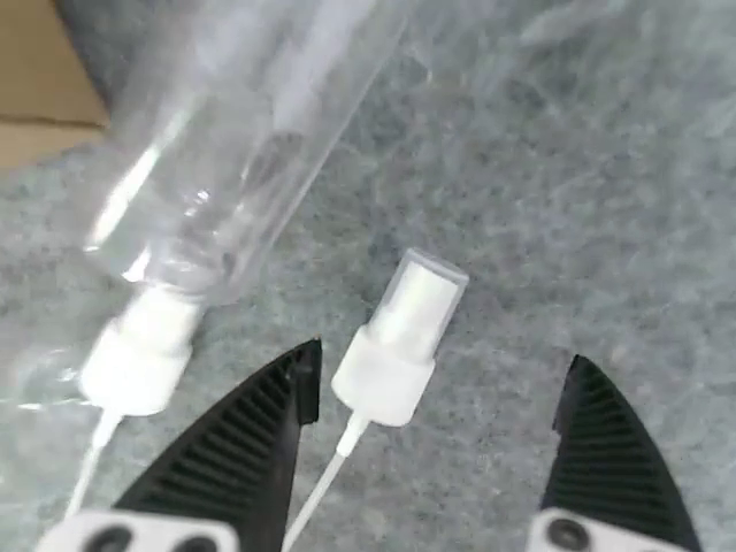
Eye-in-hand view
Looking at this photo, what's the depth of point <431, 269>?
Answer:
~13.0cm
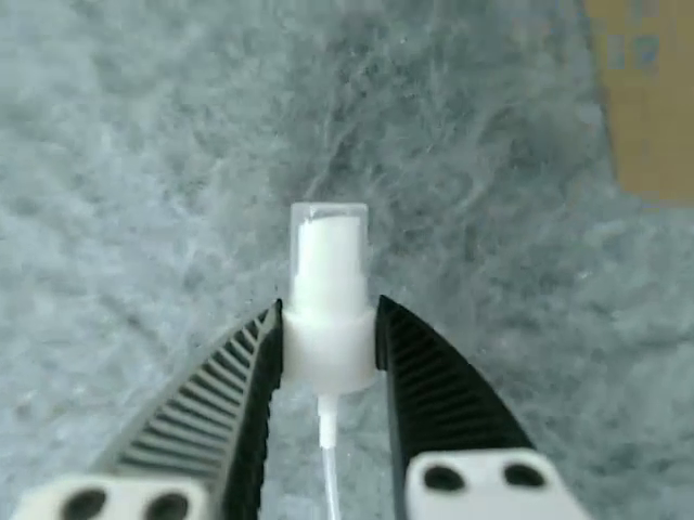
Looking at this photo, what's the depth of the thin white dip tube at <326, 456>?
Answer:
~15.3cm
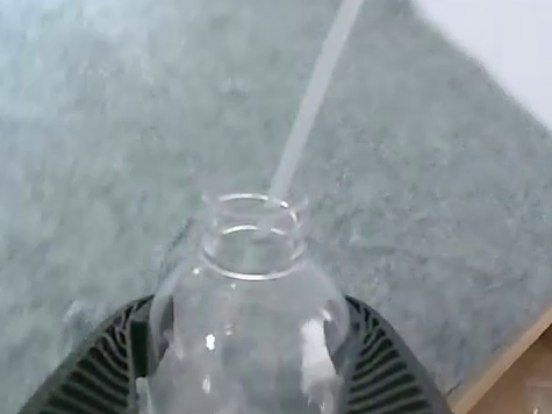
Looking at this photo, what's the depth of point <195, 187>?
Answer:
~30.3cm
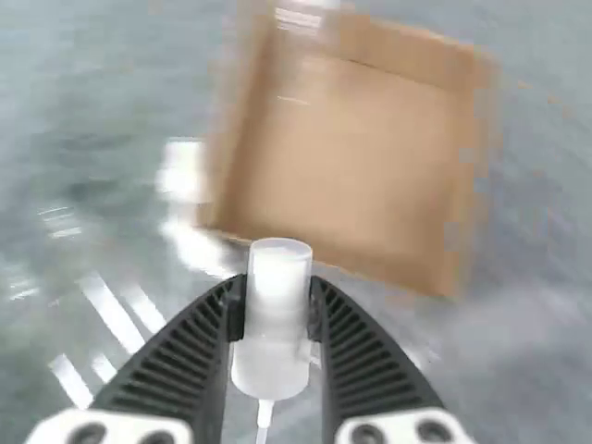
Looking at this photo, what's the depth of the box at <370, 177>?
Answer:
~31.5cm
